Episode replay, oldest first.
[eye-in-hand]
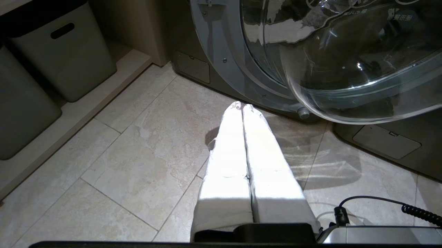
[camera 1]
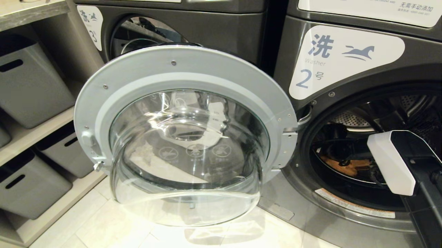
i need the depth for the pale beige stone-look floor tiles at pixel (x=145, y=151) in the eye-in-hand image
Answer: 81.9 cm or so.
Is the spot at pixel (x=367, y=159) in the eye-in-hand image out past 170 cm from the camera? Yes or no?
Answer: No
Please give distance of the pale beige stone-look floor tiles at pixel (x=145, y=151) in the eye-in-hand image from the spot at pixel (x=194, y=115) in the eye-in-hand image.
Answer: It's about 23.4 cm.
